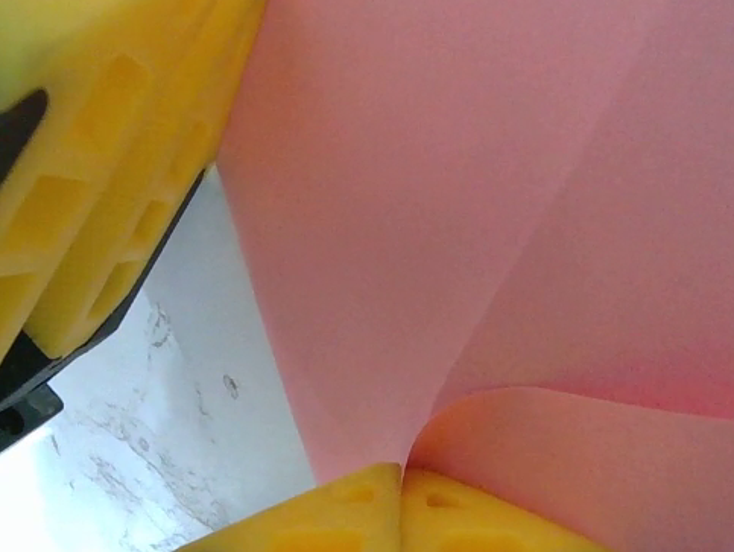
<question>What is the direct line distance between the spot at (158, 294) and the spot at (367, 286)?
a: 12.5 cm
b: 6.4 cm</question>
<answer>b</answer>
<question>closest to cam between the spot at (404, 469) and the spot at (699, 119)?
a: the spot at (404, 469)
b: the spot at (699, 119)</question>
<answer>b</answer>
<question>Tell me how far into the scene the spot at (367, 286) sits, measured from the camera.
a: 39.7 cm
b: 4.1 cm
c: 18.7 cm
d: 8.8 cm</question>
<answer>d</answer>
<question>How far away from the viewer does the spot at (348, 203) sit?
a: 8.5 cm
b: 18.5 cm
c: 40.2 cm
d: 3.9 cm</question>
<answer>a</answer>
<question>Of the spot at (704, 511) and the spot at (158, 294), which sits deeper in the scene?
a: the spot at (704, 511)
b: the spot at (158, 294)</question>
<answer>b</answer>
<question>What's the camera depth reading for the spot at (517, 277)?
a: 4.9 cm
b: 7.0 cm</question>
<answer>b</answer>
